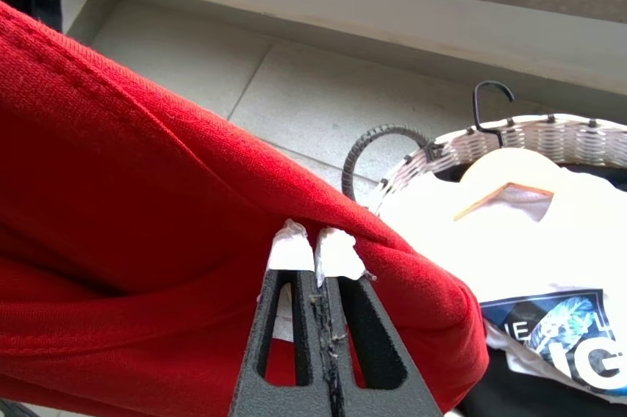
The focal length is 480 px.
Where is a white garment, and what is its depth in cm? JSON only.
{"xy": [610, 311], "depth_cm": 43.7}
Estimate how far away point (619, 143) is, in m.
0.490
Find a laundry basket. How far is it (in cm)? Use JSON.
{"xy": [578, 141], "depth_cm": 51.6}
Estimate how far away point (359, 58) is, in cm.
103.2
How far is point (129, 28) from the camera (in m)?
1.372
